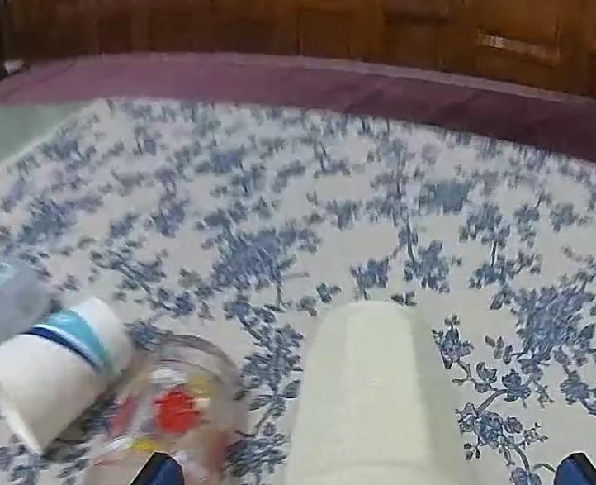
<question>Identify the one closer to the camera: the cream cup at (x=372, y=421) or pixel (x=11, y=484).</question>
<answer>The cream cup at (x=372, y=421) sits closer.</answer>
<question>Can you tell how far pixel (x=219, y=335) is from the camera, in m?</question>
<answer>Roughly 0.335m from the viewpoint.</answer>
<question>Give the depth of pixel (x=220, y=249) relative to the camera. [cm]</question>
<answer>Maybe 41.4cm.</answer>
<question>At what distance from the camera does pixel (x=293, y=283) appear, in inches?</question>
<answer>Estimated at 14.7in.</answer>
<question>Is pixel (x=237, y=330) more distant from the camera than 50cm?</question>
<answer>No</answer>
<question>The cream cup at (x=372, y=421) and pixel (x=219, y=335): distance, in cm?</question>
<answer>17.1cm or so.</answer>
